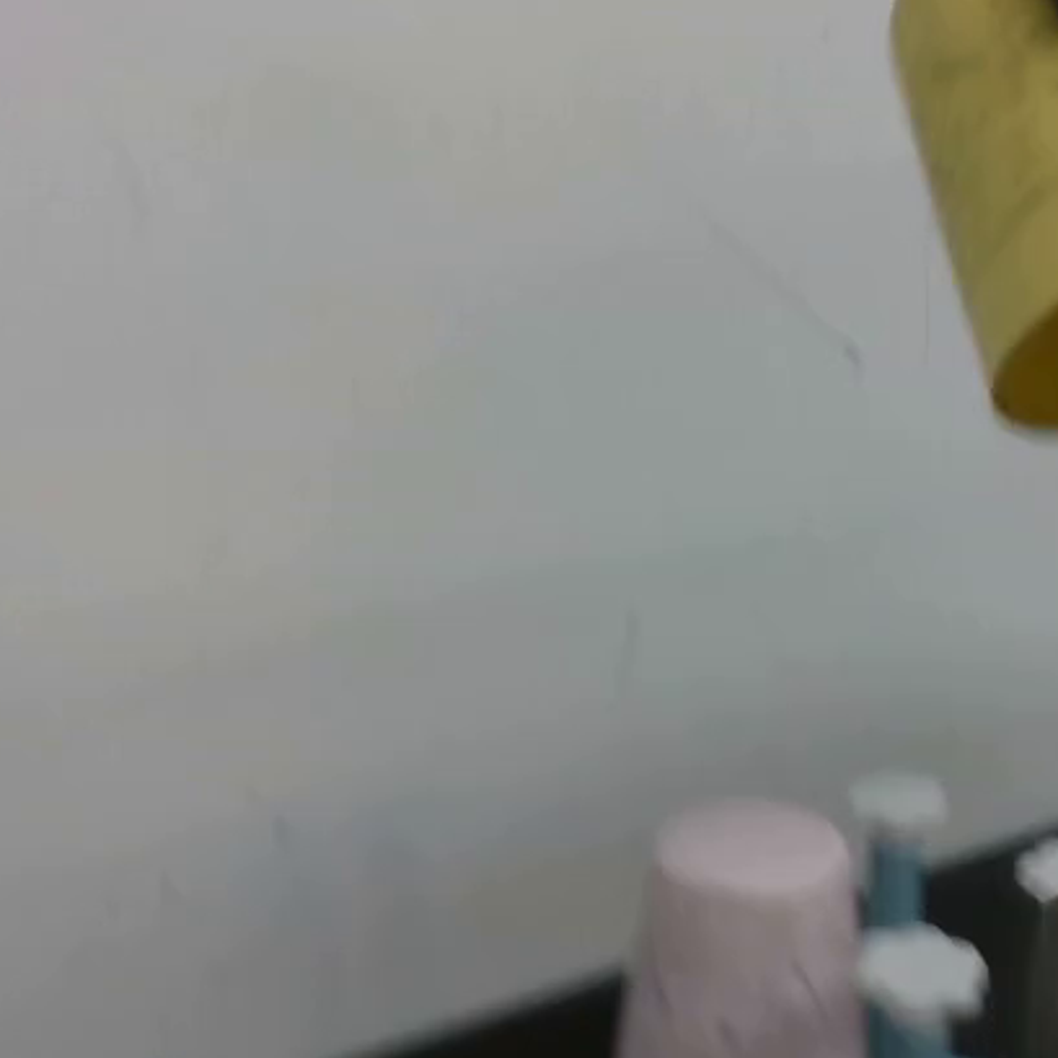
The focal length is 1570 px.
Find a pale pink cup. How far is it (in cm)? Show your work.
Pixel: (741, 1028)
Endpoints: (629, 980), (854, 980)
Size in pixels = 854 − 629 = 225 px
Physical size ≈ 6.9 cm
Distance from the camera = focal length × physical size / size in pixels = 1570 × 6.9 / 225 = 48.1 cm
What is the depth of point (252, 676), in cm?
56.1
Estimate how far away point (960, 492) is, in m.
0.725
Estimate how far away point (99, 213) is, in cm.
50.1
